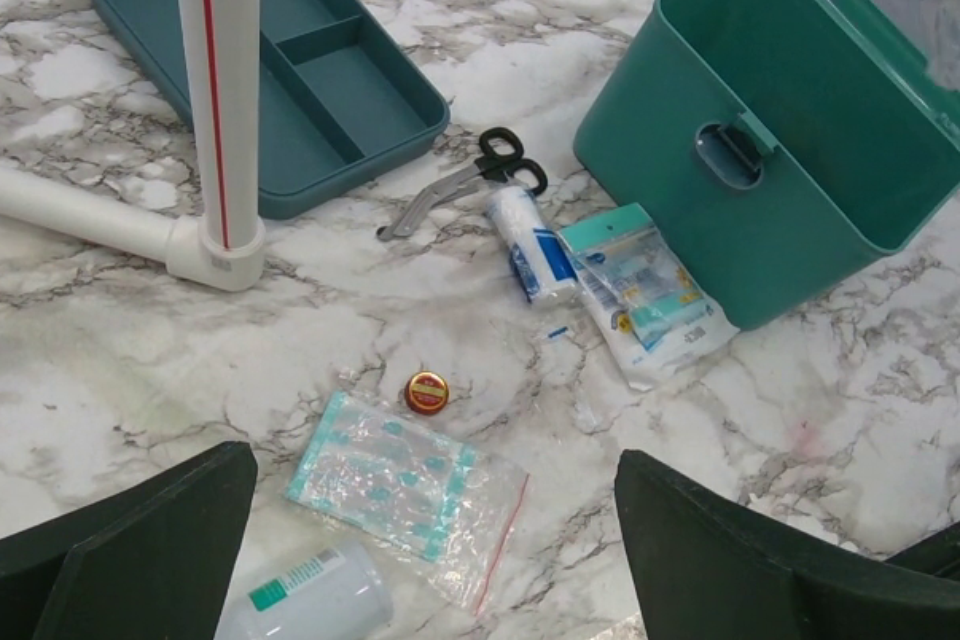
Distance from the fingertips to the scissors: 13.9 inches.
